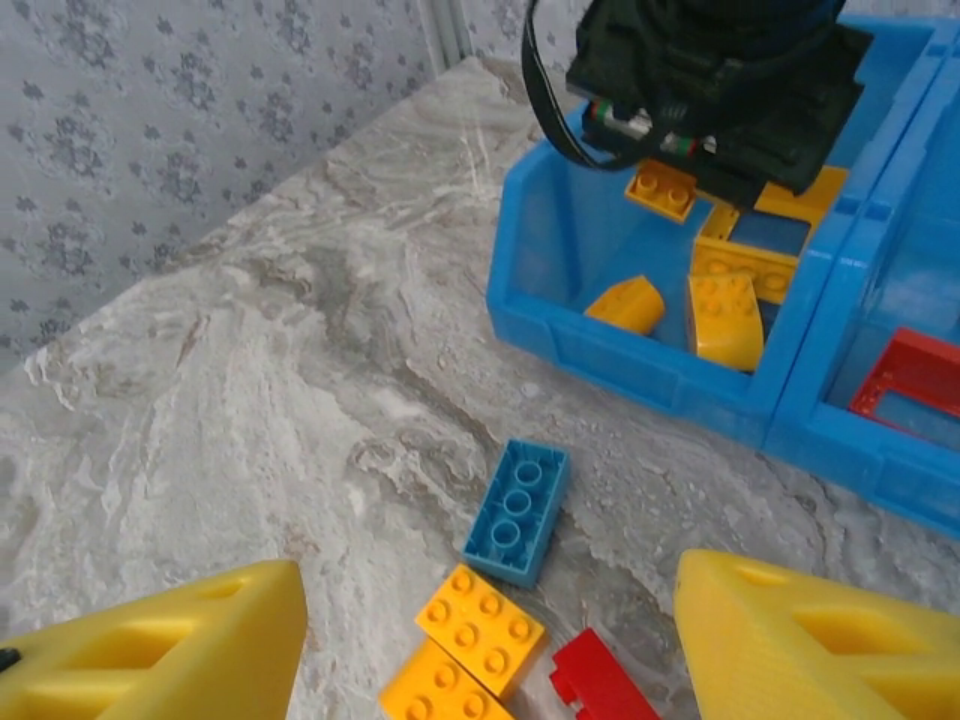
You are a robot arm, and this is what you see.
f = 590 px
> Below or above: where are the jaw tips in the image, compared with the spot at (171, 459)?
The jaw tips appear below the spot at (171, 459) in the image.
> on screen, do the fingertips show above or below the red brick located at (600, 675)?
The fingertips appear above the red brick located at (600, 675) in the photo.
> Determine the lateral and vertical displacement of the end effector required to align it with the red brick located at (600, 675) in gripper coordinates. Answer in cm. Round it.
It's 4 centimeters right and 12 centimeters down in the gripper's frame.
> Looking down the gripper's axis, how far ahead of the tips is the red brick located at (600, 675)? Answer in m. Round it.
Approx. 0.07 meters.
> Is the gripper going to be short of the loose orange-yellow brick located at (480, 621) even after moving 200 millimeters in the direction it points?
no
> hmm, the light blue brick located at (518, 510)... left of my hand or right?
Easy: right.
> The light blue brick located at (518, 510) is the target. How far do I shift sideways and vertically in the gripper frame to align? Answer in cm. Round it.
You'd move 2 centimeters right and 11 centimeters down.
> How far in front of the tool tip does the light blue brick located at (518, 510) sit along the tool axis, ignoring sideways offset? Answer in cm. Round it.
About 15 centimeters.
